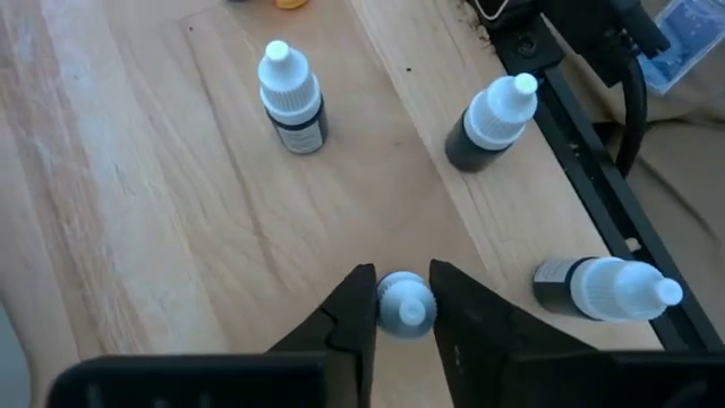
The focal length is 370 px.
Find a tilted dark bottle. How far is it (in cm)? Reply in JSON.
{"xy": [492, 117], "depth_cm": 9.9}
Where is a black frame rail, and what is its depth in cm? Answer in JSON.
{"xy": [589, 135], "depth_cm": 13.5}
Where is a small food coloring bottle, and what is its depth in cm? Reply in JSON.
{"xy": [404, 306], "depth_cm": 8.7}
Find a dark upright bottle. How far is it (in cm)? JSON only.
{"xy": [292, 96], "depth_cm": 10.0}
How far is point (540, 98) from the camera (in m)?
0.14
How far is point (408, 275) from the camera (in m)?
0.10
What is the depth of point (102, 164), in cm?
13.2
